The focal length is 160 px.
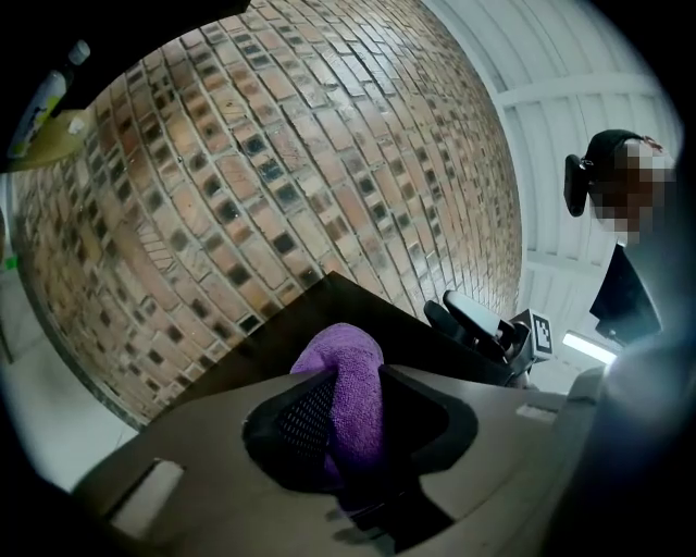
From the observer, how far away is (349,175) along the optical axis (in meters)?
0.358

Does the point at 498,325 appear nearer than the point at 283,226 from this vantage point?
Yes

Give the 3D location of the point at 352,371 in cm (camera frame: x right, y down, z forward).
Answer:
(0.0, 5.7, 9.3)

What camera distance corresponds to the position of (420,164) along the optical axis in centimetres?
42.6

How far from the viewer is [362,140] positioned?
1.126ft

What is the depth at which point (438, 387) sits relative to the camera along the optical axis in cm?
6.1

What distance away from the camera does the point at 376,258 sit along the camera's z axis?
44.7 cm

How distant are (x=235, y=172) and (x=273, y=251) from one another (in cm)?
19.0

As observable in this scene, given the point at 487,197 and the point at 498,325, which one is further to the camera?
the point at 487,197

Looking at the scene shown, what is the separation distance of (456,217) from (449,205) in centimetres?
6.1

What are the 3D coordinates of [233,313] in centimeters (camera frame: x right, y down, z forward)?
(-27.8, 8.1, 32.9)

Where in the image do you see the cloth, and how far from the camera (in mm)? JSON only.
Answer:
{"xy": [343, 354], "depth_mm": 98}

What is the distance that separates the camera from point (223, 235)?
284 mm

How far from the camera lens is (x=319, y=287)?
0.351 metres

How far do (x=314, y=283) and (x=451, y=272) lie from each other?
21.34 inches

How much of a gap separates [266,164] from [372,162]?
25.5 cm

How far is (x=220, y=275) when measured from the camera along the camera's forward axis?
0.299m

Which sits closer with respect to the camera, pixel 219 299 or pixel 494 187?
pixel 219 299
